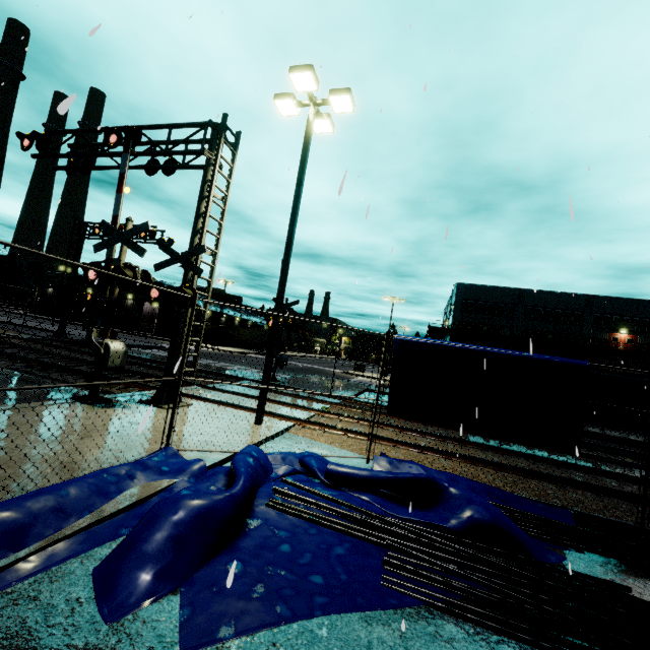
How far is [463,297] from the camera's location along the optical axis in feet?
155

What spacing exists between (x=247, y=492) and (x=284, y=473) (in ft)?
5.98

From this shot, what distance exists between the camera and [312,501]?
4934 millimetres

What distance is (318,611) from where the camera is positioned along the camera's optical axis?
3.14 m

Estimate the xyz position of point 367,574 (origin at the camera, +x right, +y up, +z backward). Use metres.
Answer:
(0.50, -2.94, -3.84)

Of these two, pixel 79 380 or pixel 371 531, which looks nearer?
pixel 371 531

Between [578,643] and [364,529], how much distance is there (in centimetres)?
241

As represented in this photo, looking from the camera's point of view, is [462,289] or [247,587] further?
[462,289]

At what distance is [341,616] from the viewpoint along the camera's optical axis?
3225 mm

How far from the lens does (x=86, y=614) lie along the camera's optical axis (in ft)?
9.21

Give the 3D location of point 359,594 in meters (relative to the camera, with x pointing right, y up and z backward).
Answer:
(0.36, -2.89, -3.48)

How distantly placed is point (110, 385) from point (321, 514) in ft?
34.3

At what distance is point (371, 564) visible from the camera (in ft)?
13.3

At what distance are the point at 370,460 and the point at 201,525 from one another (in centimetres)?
523

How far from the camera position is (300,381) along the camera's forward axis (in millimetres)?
21562

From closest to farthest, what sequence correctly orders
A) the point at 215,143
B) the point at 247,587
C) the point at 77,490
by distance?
1. the point at 247,587
2. the point at 77,490
3. the point at 215,143

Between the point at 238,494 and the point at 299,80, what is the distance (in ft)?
33.6

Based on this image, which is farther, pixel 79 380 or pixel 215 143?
pixel 79 380

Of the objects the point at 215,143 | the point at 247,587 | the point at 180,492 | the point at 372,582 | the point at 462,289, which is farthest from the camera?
the point at 462,289

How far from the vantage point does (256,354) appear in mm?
49094

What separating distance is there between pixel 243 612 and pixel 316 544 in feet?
4.57

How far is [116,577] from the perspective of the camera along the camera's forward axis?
10.1ft

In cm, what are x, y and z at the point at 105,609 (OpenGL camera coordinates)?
(-191, -247, -282)
